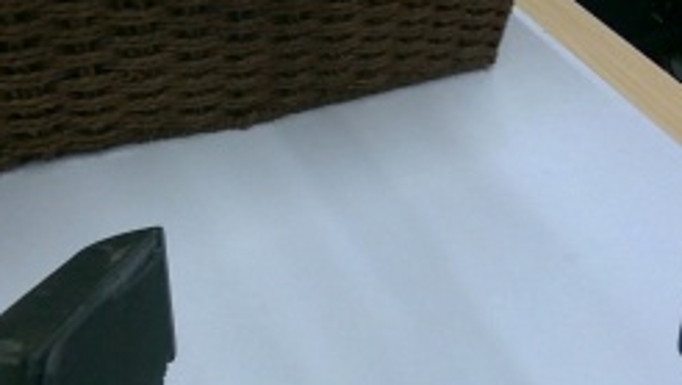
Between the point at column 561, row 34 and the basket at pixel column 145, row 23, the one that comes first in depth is the basket at pixel column 145, row 23.
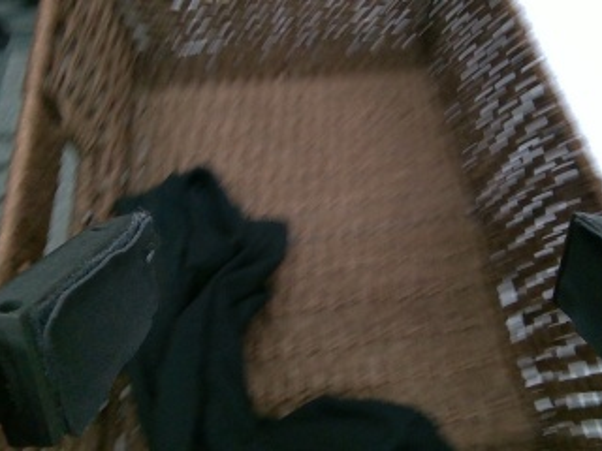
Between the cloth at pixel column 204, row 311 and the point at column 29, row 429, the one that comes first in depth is the point at column 29, row 429.
